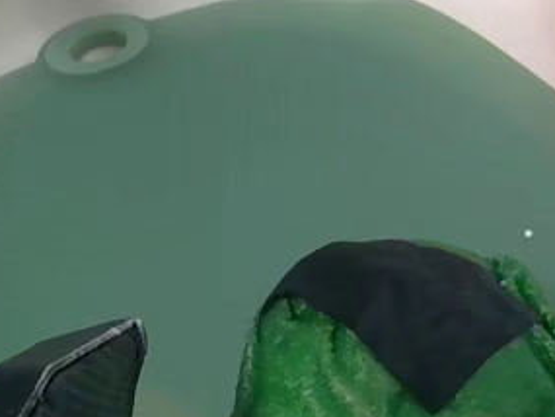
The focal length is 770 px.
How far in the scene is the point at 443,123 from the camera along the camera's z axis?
0.720 ft

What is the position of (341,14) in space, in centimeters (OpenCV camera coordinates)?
(2.2, -6.5, 26.5)

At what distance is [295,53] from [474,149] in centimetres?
7.1

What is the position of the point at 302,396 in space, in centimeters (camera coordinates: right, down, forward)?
(0.4, 2.7, 10.9)

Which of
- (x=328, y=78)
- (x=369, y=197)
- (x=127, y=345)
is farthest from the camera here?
(x=328, y=78)

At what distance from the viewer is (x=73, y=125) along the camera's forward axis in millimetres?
241

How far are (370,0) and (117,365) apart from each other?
0.205 meters

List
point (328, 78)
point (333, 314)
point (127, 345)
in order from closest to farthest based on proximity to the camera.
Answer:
point (127, 345)
point (333, 314)
point (328, 78)

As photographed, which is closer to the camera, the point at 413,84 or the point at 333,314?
the point at 333,314

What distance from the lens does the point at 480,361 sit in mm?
109

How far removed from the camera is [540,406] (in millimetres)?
109

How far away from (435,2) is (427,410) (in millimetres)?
193

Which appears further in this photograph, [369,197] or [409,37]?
[409,37]

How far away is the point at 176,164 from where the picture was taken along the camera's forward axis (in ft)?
0.726

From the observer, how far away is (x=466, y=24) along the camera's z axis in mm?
257

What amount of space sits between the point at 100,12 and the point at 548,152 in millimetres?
170

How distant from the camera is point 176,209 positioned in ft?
0.683

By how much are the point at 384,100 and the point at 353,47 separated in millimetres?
29

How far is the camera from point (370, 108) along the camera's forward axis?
0.228 meters

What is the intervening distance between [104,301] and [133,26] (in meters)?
0.121

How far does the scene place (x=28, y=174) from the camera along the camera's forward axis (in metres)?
0.228

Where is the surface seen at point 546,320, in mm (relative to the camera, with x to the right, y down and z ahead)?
(44, 18, 123)

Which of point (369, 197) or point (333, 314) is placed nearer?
point (333, 314)
